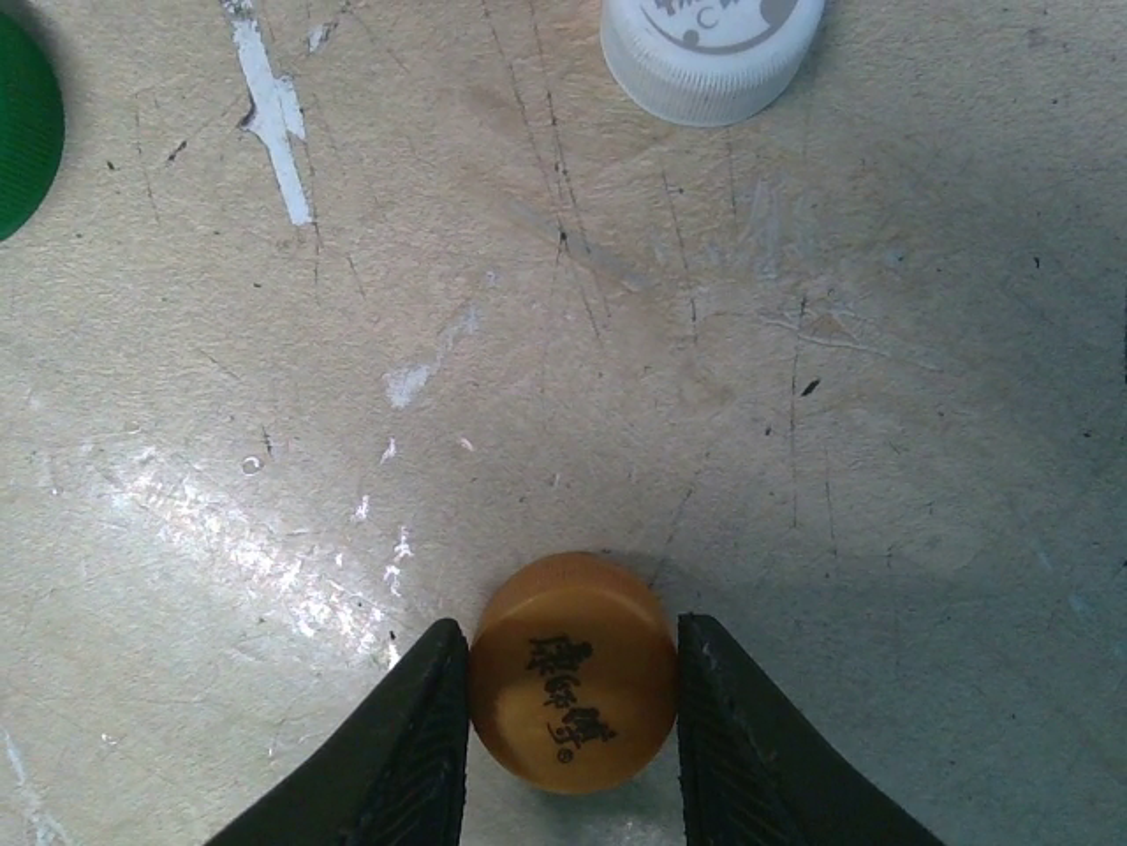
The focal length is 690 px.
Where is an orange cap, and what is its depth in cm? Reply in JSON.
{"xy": [573, 656], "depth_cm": 9.2}
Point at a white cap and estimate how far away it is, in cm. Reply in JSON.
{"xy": [701, 62], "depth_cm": 9.1}
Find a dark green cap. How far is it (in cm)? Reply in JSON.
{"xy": [32, 131], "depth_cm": 10.1}
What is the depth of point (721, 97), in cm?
9.4
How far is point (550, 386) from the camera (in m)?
0.103
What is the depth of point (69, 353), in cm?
10.5
